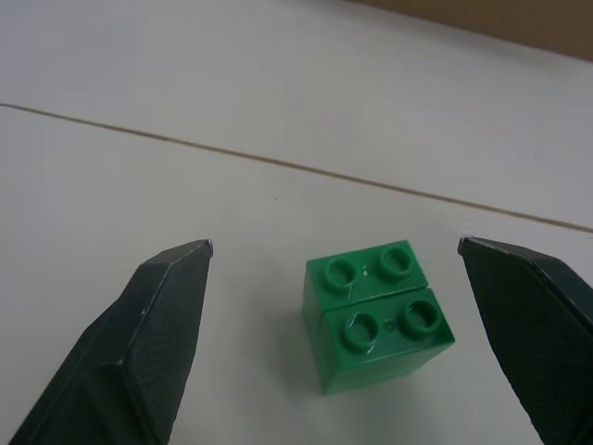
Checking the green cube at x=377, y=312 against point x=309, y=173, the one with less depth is the green cube at x=377, y=312.
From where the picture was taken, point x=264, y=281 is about 12.7 centimeters away.
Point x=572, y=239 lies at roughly 15.0 centimeters from the camera.
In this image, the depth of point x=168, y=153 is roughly 16.8 centimeters.
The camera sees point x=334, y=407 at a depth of 10.8 centimeters.
